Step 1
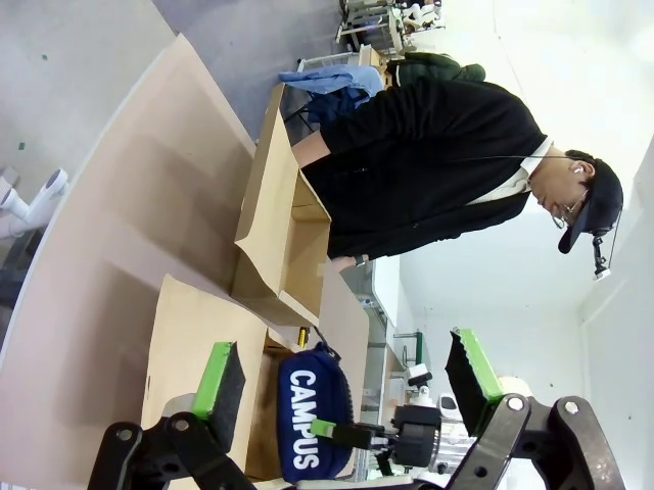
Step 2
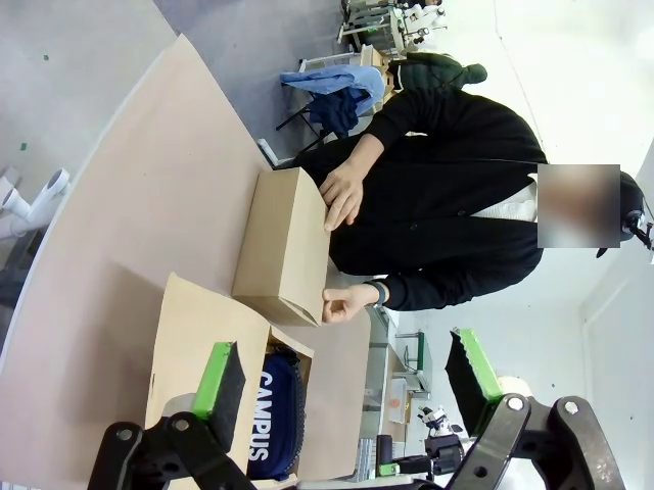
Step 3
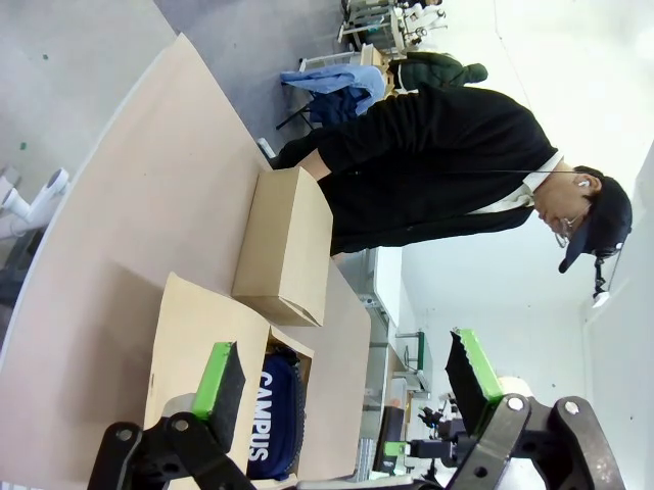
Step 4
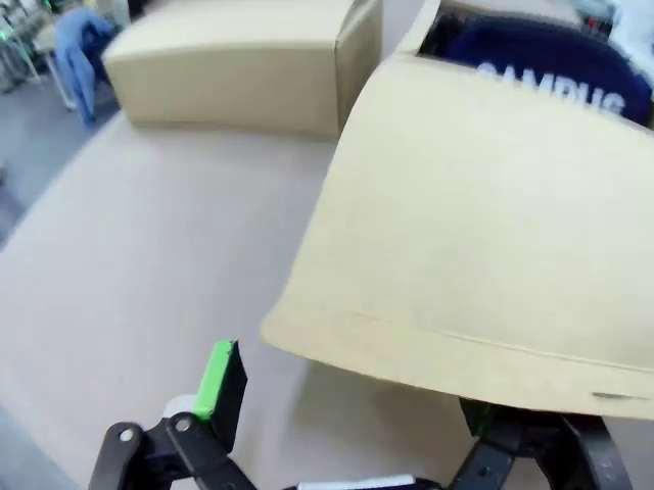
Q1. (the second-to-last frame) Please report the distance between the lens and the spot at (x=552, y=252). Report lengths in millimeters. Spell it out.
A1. Three thousand three hundred ninety-one millimetres.

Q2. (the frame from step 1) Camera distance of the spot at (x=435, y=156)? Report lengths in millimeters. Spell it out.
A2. Eight hundred sixteen millimetres.

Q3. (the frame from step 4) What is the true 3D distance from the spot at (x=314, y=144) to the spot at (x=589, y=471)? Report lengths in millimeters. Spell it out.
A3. Two hundred eighty-eight millimetres.

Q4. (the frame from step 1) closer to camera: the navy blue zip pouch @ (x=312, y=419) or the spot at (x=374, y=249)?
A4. The navy blue zip pouch @ (x=312, y=419).

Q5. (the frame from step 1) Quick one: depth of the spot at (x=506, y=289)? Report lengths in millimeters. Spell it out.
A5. Three thousand eight hundred eighty-six millimetres.

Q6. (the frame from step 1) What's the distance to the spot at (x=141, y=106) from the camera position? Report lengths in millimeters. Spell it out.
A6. Four hundred one millimetres.

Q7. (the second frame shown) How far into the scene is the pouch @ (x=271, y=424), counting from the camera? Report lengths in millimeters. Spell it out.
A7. Five hundred forty-six millimetres.

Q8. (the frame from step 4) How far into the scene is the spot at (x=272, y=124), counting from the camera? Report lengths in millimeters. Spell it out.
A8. Three hundred three millimetres.

